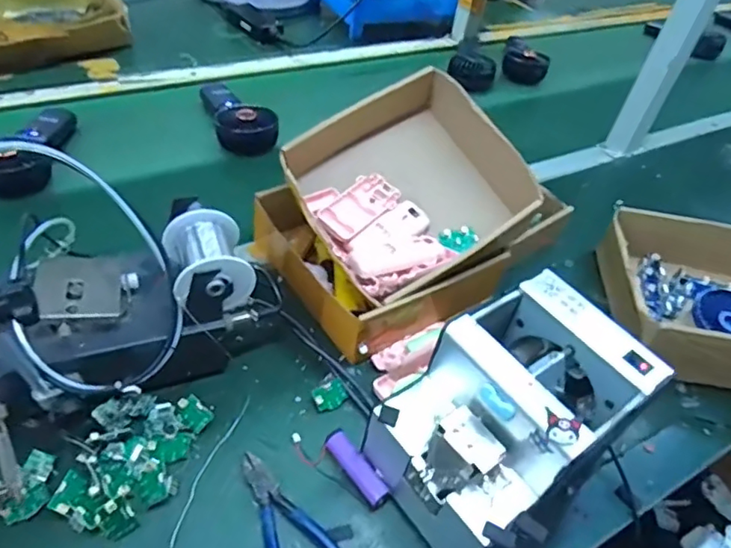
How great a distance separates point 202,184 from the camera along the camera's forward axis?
767 millimetres

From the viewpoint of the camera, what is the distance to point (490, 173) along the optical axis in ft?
1.993

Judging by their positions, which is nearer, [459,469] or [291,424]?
[459,469]

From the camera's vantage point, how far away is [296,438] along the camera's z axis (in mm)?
491

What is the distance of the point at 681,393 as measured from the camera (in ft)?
1.886

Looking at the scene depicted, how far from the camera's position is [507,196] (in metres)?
0.597

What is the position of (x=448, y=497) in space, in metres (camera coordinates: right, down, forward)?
(0.058, 0.157, 0.392)

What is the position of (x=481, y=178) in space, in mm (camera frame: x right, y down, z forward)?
(128, -106, 618)

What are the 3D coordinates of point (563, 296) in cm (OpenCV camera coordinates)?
(15.9, 1.8, 44.9)

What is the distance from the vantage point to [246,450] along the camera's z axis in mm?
475

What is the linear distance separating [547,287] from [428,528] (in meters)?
0.216

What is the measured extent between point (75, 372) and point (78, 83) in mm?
595

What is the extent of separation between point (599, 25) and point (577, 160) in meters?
0.634

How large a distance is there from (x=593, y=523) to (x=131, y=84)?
33.68 inches

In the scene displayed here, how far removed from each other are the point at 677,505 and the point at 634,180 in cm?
47.4

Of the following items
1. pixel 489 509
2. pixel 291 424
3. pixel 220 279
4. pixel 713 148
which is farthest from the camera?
pixel 713 148

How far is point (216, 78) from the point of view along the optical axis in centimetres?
93.0

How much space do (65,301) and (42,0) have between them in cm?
78.1

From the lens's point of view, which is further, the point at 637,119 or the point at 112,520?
the point at 637,119

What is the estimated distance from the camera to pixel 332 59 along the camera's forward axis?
102.7cm

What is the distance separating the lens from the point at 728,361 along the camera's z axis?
0.574m

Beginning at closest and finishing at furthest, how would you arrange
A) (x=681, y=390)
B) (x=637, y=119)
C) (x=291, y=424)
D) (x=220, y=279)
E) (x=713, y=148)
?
(x=220, y=279) < (x=291, y=424) < (x=681, y=390) < (x=637, y=119) < (x=713, y=148)

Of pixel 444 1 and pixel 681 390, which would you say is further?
pixel 444 1
